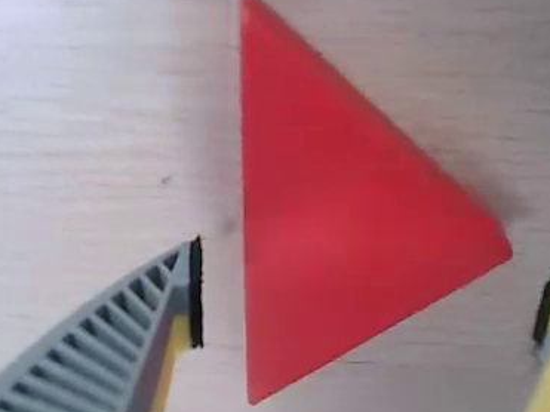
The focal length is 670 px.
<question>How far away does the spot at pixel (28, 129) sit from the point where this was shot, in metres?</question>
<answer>0.113 metres</answer>
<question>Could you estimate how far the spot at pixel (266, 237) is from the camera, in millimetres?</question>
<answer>118 millimetres</answer>
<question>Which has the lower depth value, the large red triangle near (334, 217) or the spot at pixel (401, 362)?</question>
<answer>the large red triangle near (334, 217)</answer>
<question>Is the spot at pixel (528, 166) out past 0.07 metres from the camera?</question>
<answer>yep</answer>
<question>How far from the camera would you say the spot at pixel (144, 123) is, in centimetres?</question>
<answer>11.2 centimetres</answer>
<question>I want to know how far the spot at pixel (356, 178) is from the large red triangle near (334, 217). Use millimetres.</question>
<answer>8 millimetres</answer>
